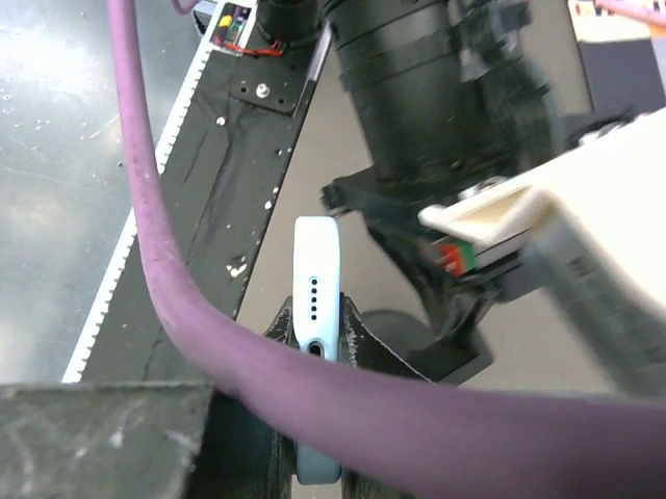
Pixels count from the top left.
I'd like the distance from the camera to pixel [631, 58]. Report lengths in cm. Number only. 45.0
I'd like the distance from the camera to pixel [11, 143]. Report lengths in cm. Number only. 39.7
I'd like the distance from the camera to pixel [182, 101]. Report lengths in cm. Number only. 41.4
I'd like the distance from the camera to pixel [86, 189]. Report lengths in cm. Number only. 39.4
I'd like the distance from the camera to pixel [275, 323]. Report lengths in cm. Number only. 11.8
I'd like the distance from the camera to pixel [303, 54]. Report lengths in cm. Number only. 42.7
